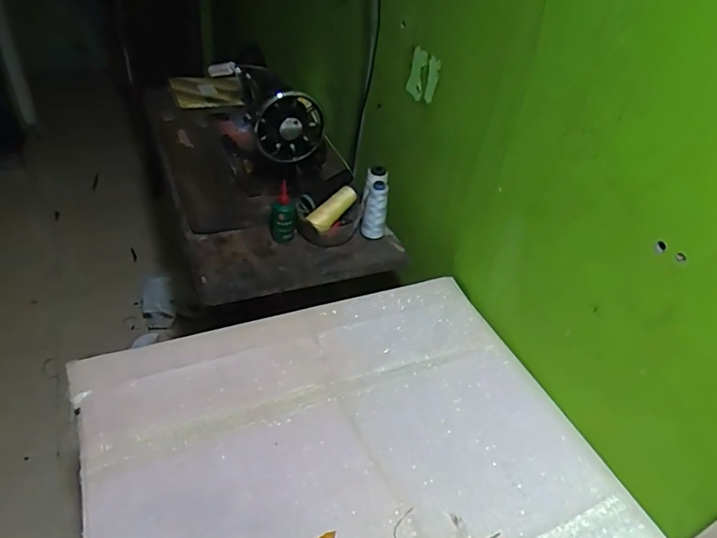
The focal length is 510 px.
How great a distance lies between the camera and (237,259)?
0.922m

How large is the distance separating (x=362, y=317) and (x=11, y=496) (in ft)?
3.556

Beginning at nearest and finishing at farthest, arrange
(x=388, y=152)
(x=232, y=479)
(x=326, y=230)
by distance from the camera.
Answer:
(x=232, y=479), (x=326, y=230), (x=388, y=152)

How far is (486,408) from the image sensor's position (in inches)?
27.93

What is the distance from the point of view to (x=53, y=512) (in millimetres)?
1257

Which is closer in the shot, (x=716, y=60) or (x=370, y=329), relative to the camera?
(x=716, y=60)

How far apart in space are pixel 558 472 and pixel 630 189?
358 mm

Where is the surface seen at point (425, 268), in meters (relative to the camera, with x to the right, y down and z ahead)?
(0.125, -0.002, 0.953)

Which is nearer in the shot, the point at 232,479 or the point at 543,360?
the point at 232,479

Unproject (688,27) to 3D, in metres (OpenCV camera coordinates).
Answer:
(0.311, -0.228, 0.483)

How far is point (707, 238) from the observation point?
1.615ft

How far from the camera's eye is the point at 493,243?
0.822 metres

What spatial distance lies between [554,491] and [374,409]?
244 mm

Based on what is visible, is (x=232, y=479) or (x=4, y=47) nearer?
(x=232, y=479)

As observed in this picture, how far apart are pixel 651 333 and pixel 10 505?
1.449 meters

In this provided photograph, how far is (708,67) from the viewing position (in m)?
0.472

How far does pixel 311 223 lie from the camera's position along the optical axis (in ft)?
3.036

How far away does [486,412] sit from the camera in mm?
706

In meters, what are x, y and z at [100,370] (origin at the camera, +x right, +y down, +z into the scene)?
(-0.347, 0.137, 0.689)

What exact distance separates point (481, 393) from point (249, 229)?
0.509 metres

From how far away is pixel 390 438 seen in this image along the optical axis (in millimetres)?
664

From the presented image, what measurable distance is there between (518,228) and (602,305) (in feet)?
0.593

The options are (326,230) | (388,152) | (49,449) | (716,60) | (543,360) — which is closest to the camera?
(716,60)
